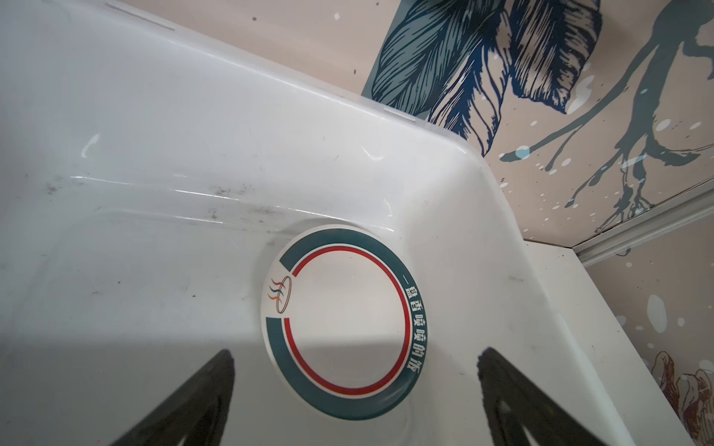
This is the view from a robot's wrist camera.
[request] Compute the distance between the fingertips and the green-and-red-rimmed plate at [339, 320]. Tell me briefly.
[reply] 0.169 m away.
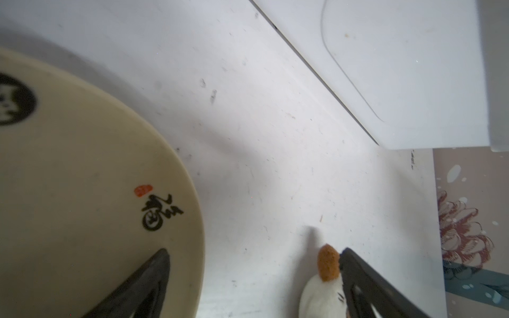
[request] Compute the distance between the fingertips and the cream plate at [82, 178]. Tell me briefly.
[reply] 0.087 m away.
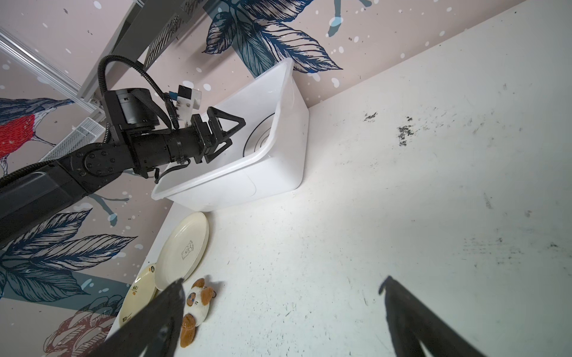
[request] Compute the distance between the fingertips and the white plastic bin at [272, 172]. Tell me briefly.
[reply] 0.301 m away.
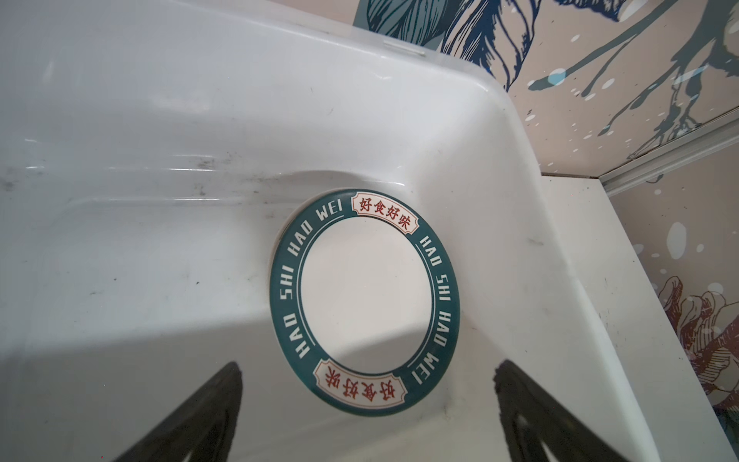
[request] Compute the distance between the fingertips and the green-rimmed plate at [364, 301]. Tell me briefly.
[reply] 0.130 m away.
